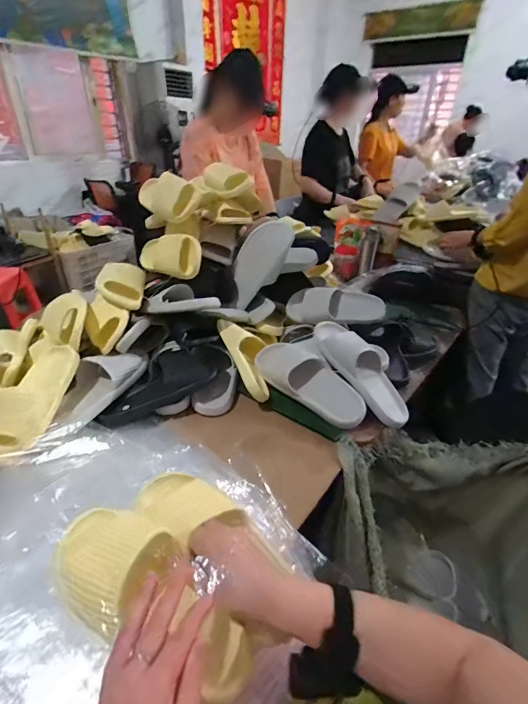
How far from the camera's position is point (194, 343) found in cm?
85.0

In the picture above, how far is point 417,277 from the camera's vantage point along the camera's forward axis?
60.95 inches

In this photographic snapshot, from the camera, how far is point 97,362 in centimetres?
76.6

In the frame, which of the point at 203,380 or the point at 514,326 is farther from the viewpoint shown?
the point at 514,326

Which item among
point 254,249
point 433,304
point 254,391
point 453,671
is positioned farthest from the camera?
point 433,304

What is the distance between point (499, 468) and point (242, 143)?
1633 mm

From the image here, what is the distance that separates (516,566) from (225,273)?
1015mm

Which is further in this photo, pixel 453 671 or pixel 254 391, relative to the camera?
pixel 254 391

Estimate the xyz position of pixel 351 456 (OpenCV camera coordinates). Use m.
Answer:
(0.169, 0.202, 0.688)

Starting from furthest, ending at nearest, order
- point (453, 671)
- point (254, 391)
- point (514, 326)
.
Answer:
point (514, 326), point (254, 391), point (453, 671)

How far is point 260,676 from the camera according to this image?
1.252 ft

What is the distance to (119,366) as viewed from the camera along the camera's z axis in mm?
770

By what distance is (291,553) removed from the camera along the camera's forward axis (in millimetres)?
422

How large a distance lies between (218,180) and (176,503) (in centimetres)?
80.9

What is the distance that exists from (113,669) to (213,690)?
0.112 meters

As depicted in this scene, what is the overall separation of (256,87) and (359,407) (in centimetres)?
143.4

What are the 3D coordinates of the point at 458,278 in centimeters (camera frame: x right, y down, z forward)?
(78.7, -29.8, 144.7)

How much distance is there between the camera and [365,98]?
7.138 feet

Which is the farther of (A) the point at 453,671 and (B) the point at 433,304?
(B) the point at 433,304

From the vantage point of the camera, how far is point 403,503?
972 millimetres

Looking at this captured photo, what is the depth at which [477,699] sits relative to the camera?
33.4 cm

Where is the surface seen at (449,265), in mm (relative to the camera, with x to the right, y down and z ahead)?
(786, -367, 1519)

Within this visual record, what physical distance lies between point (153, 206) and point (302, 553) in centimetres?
86.9
